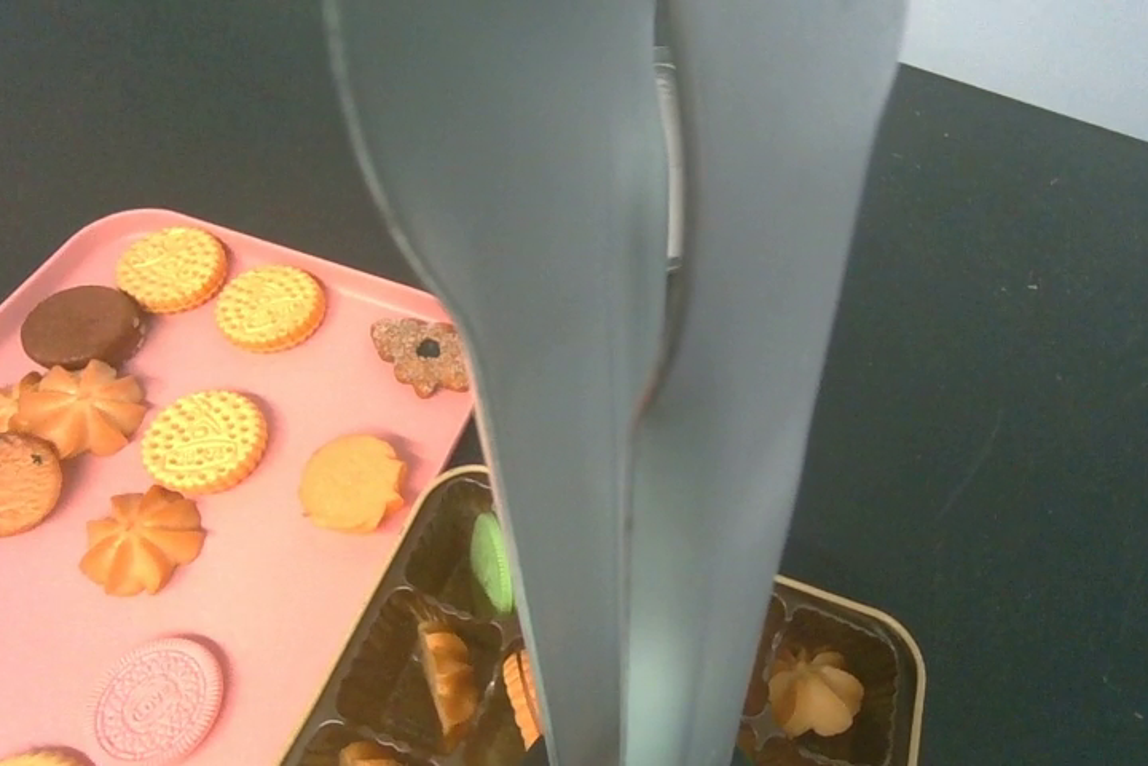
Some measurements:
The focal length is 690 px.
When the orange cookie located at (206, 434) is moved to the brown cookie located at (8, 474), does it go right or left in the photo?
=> Left.
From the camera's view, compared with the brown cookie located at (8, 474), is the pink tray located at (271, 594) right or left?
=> Right.
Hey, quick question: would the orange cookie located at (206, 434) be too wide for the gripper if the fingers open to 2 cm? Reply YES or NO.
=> YES.
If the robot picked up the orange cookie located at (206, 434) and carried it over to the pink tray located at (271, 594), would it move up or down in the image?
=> Down.
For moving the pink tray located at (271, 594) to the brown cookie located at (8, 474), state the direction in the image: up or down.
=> Up.
